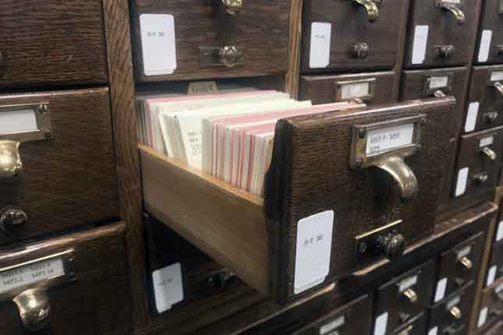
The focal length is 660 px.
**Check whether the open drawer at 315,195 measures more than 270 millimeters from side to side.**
no

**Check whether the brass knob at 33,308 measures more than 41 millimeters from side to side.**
no

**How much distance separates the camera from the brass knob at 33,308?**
58.4 centimeters

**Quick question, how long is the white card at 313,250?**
6.4 centimeters

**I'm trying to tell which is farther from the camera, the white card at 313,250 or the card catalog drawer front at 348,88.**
the card catalog drawer front

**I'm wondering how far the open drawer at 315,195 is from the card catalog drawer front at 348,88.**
34.2 centimeters

